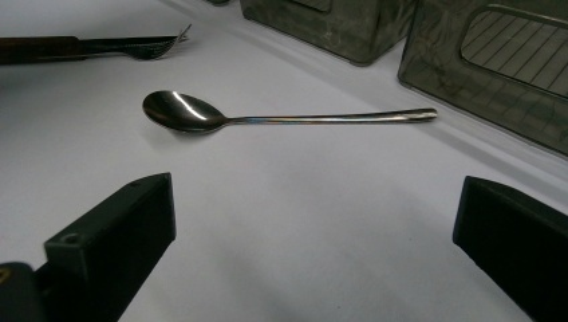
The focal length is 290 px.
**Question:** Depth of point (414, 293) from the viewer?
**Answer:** 12 cm

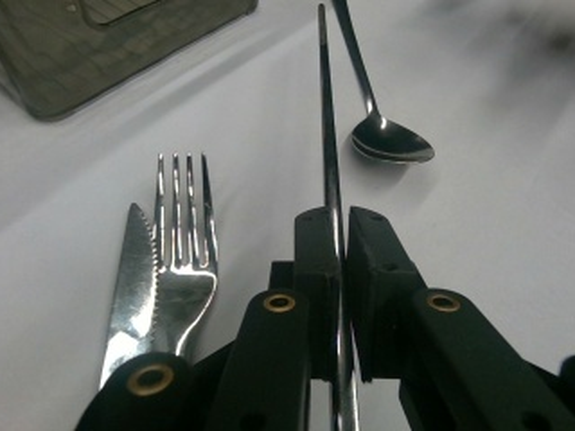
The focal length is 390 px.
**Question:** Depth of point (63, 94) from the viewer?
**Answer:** 17 cm

